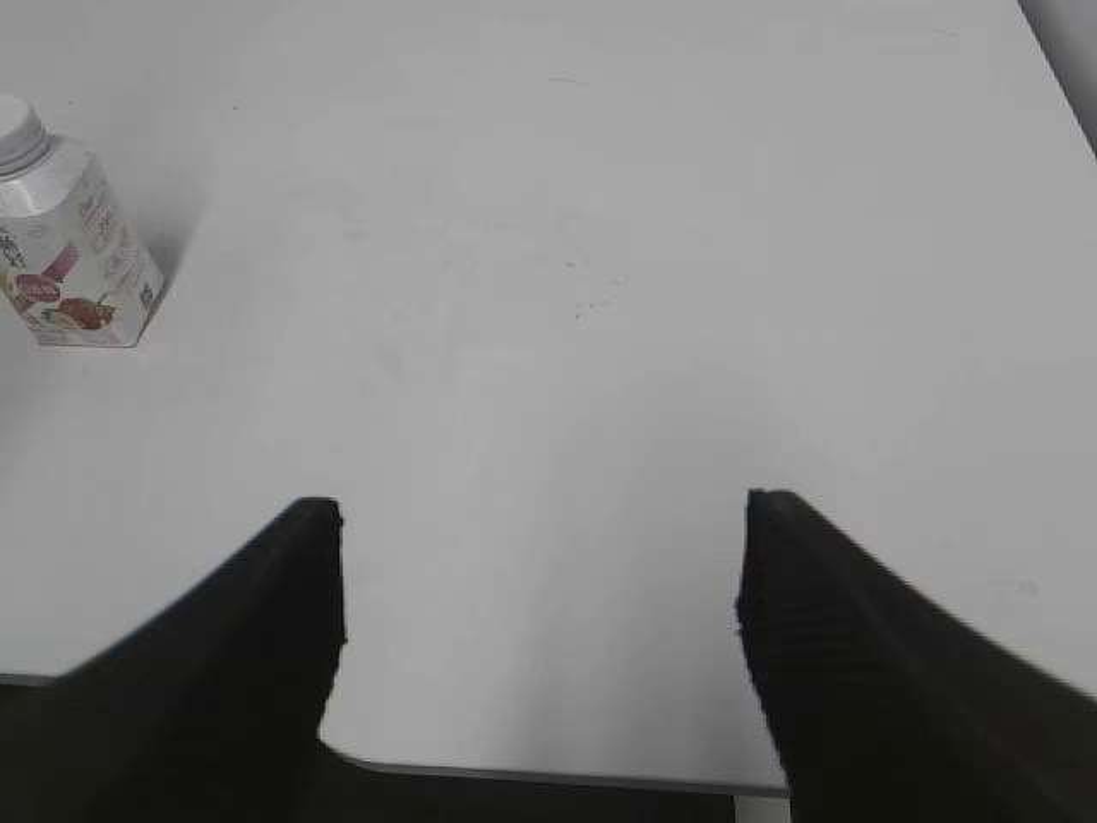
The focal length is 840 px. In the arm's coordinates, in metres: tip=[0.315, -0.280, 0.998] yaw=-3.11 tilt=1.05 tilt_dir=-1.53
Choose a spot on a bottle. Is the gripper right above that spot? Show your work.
Bottle: at (71, 256)
Spot straight below the gripper: (555, 820)
Error right in the picture ≈ -0.220 m
Error up in the picture ≈ 0.234 m
Picture right, in the arm's axes = (cos(yaw), sin(yaw)) = (cos(-3.11), sin(-3.11)) = (-1.000, -0.032)
Picture up, in the arm's axes = (-sin(yaw), cos(yaw)) = (0.032, -1.000)
Move = error right × picture right + error up × picture up = -0.220 × (-1.000, -0.032) + 0.234 × (0.032, -1.000) = (0.227, -0.227) m
Target = tip + move = (0.315, -0.280) + (0.227, -0.227) = (0.542, -0.507) m
Length of the move = √(0.227² + (-0.227)²) = 0.321 m
Lined up (within 0.02 m)? 0.321 ≥ 0.02, so no
